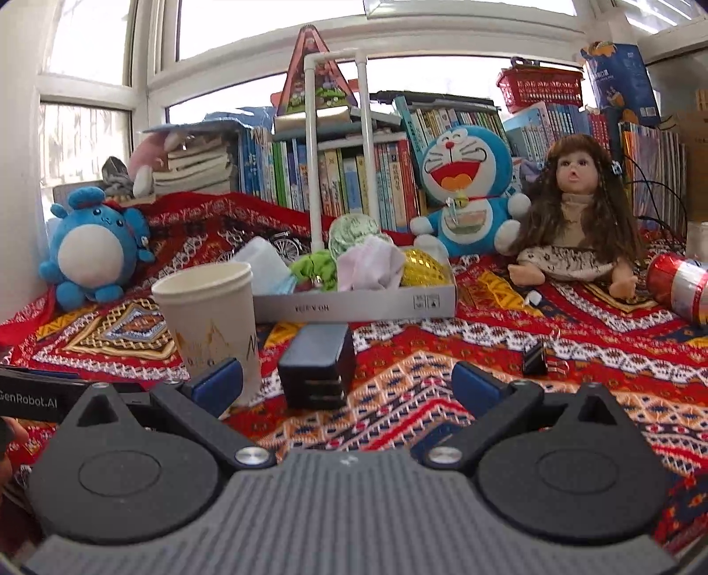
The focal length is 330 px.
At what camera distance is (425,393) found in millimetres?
215

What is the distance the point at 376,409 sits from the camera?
0.208m

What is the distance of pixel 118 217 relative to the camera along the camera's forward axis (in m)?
0.563

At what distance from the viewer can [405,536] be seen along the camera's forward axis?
0.036 m

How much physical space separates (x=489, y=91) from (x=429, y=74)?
0.540ft

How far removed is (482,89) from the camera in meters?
0.713

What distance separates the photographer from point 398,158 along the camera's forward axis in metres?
0.626

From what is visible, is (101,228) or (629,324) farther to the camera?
(101,228)

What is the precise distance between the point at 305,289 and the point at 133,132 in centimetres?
82.0

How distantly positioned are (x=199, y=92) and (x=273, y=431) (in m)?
0.964

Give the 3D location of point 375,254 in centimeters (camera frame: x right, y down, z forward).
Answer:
(2.6, -2.8, 33.5)

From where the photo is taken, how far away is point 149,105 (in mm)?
794

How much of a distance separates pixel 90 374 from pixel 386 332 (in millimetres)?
324

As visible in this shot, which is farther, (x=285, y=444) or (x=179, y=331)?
(x=179, y=331)

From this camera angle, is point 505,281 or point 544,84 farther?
point 544,84

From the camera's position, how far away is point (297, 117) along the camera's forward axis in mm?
626

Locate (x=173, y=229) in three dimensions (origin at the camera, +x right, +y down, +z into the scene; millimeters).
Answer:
(-371, -110, 618)
